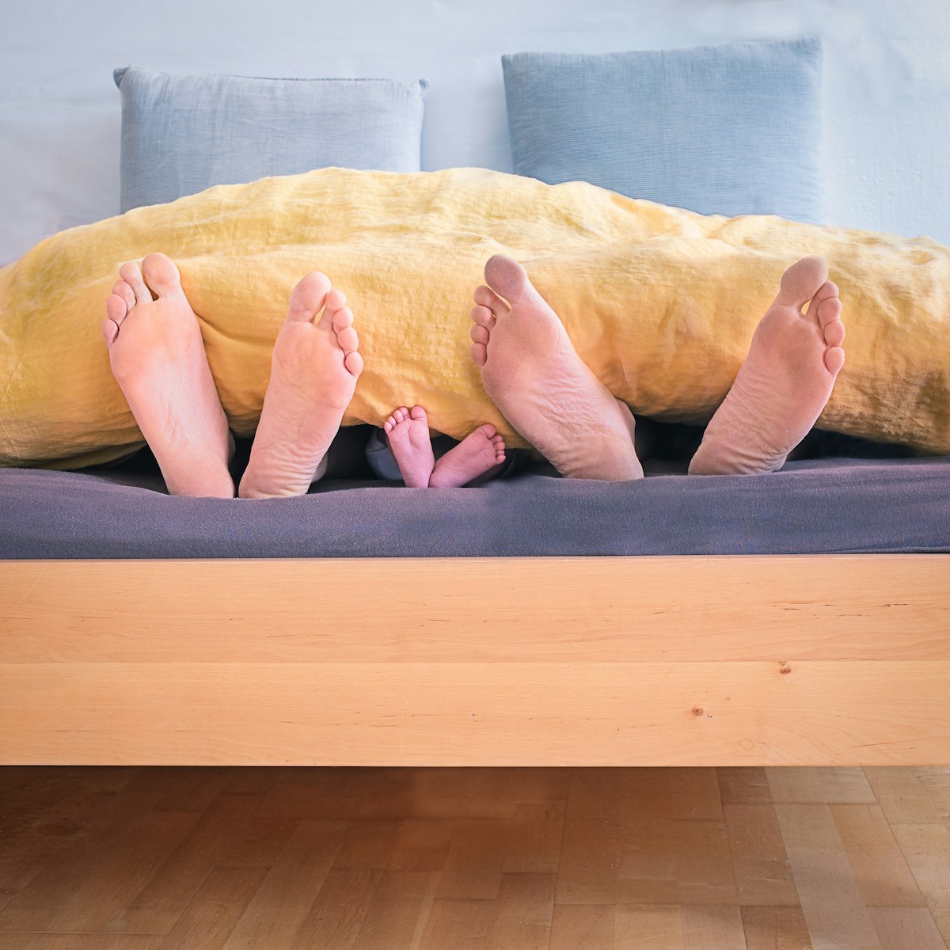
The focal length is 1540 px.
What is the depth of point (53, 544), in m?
1.310
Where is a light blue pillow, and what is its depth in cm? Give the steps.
Location: (675, 124)
Endpoints: (510, 110), (818, 136)
Size in pixels = √((818 − 510)² + (136 − 110)²) = 309 px
True size ≈ 47.0 cm
Distance = focal length × true size / size in pixels = 1540 × 47.0 / 309 = 234.2 cm
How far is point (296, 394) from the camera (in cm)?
137.7
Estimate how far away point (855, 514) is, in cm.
126.0
